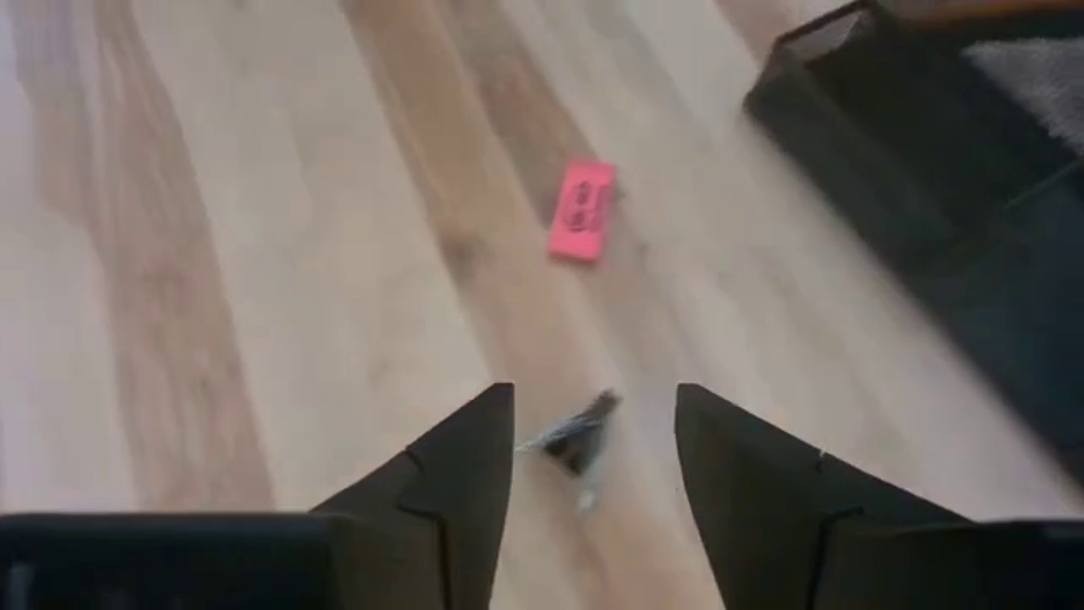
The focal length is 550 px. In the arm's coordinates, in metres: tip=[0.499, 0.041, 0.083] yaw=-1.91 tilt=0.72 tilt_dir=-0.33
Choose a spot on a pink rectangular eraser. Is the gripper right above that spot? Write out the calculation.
Pink rectangular eraser: at (578, 231)
Where the gripper would land: (579, 443)
Offset right in the image ≈ 0.003 m
Offset up in the image ≈ 0.088 m
Image right, in the arm's axes = (cos(yaw), sin(yaw)) = (cos(-1.91), sin(-1.91)) = (-0.333, -0.943)
Image up, in the arm's axes = (-sin(yaw), cos(yaw)) = (0.943, -0.333)
Move = offset right × image right + offset up × image up = 0.003 × (-0.333, -0.943) + 0.088 × (0.943, -0.333) = (0.082, -0.032) m
Target = tip + move = (0.499, 0.041) + (0.082, -0.032) = (0.581, 0.009) m
Length of the move = √(0.082² + (-0.032)²) = 0.088 m
Lined up (within 0.02 m)? 0.088 ≥ 0.02, so no
